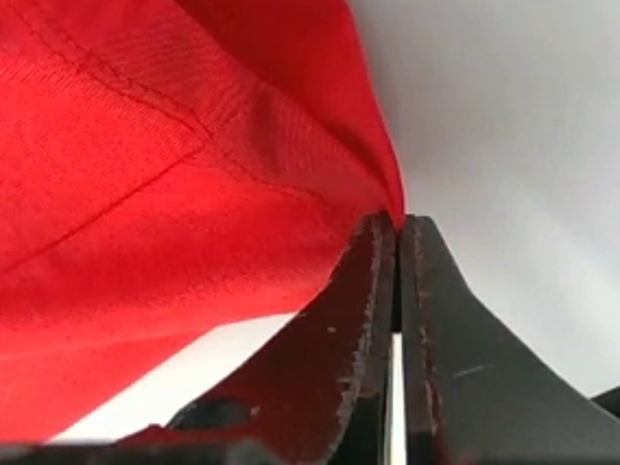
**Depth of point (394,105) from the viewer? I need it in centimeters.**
About 15.6cm.

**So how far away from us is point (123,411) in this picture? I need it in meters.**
About 0.226m.

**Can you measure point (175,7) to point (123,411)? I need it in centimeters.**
About 11.8cm.

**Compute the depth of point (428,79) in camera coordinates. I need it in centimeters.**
About 15.0cm.

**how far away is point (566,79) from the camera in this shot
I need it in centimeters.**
About 14.4cm.

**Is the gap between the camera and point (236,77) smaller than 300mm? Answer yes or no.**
Yes.

